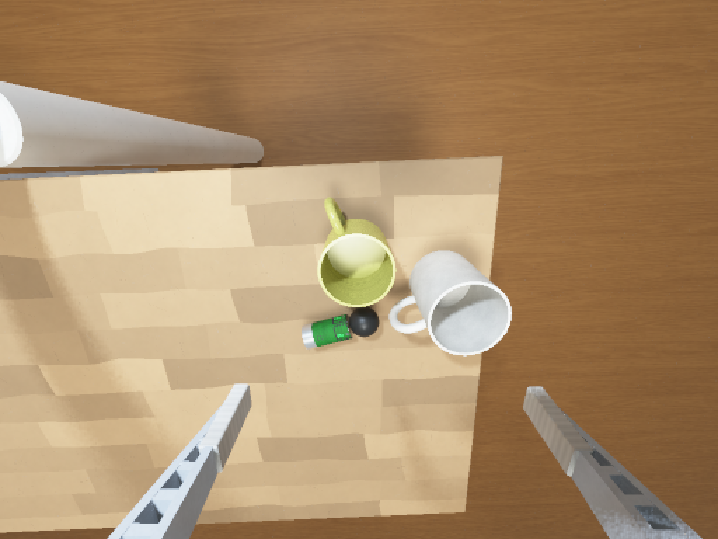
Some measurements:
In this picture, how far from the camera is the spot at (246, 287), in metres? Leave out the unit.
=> 0.402
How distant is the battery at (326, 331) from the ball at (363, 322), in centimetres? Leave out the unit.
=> 5.2
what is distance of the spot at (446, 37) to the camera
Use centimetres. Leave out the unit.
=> 105.1
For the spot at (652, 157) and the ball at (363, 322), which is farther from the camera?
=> spot at (652, 157)
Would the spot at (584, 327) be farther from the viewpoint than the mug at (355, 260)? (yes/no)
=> Yes.
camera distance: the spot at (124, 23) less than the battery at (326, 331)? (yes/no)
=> No.
